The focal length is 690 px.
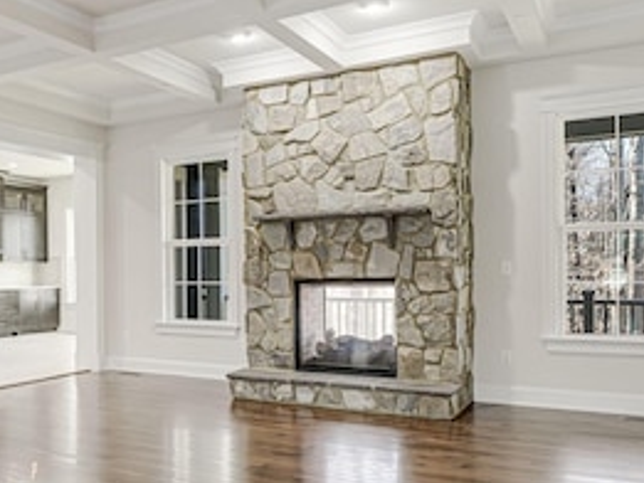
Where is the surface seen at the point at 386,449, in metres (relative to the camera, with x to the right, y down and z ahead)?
(0.39, 1.34, 4.40)

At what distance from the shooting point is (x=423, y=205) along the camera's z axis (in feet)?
18.6

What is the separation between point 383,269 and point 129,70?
2.73 m

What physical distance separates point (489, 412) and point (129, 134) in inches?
194

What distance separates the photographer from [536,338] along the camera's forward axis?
5.83 m

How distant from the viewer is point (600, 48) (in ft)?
18.8

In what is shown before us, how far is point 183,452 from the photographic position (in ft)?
14.0

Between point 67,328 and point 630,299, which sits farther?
point 67,328

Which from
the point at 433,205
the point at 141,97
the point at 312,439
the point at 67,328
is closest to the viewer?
the point at 312,439

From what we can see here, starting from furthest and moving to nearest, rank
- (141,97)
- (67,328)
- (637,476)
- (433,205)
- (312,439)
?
1. (67,328)
2. (141,97)
3. (433,205)
4. (312,439)
5. (637,476)

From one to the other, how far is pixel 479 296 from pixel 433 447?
1.88 meters

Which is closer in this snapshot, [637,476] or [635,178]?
[637,476]

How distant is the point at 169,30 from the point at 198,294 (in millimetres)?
3372

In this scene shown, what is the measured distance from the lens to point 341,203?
6.00m

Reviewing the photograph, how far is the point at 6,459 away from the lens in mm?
4015

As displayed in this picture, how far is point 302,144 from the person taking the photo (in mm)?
6224

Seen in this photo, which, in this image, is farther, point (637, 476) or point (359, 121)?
point (359, 121)

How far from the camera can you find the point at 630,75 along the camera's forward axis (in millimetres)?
5670

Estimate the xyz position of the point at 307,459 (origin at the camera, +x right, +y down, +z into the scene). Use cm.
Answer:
(-11, 134, 414)

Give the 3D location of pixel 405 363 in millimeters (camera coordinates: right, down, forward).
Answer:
(671, 1033, 5802)

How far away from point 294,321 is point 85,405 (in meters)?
2.00

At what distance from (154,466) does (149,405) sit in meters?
1.89

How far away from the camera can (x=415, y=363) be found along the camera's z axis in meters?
5.77
